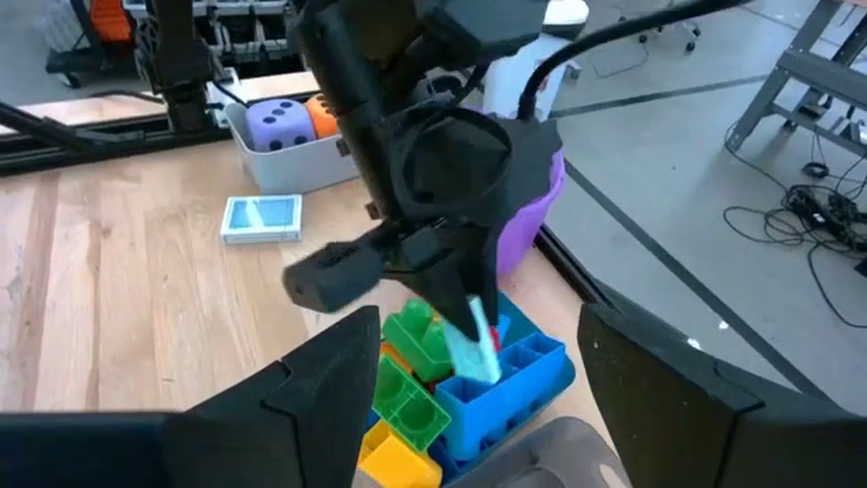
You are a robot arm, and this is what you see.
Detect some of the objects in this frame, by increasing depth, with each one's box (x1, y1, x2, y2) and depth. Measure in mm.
yellow toy block: [359, 420, 442, 488]; 289 mm
green toy block: [373, 357, 451, 453]; 298 mm
blue toy block: [435, 332, 568, 461]; 316 mm
blue toy block: [428, 361, 576, 485]; 316 mm
green toy block: [382, 298, 454, 382]; 347 mm
gray plastic container: [447, 418, 630, 488]; 351 mm
deck of cards: [221, 195, 302, 244]; 537 mm
purple dice: [247, 99, 316, 152]; 563 mm
gray plastic container: [225, 103, 359, 195]; 576 mm

